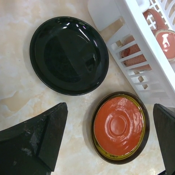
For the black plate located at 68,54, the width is 5.9 inches.
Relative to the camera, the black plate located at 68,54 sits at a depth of 11.8 inches.
